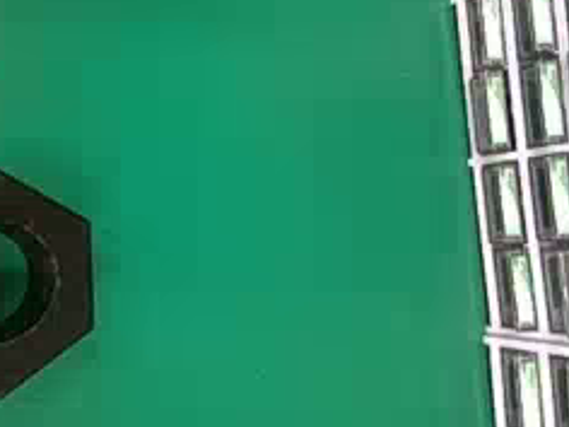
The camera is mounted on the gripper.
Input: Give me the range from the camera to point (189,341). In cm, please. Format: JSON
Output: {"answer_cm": 31.4}
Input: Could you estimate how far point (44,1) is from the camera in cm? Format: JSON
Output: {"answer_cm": 26.7}
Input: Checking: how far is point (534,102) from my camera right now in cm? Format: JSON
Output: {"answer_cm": 47.9}
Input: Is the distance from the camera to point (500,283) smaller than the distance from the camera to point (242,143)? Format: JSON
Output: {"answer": false}
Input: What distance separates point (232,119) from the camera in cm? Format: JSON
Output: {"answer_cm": 34.7}
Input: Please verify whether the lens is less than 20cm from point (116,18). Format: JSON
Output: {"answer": false}
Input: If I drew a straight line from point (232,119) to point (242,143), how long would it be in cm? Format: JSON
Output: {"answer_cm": 1.7}
